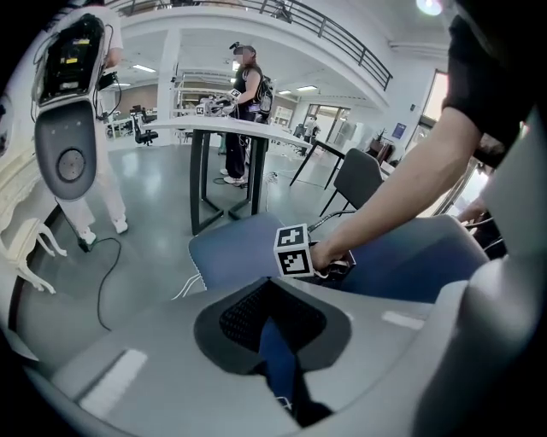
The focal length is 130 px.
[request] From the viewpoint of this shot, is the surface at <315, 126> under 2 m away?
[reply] No.
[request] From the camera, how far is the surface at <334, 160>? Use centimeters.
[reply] Maybe 383.9 cm.
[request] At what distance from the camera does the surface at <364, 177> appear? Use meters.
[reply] The camera is 0.860 m from the surface at <364, 177>.
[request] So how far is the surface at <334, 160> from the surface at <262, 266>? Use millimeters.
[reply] Estimated: 4553 mm.
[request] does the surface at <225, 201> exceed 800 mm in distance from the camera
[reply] Yes.
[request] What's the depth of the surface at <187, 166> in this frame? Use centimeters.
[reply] It's roughly 165.2 cm from the lens.
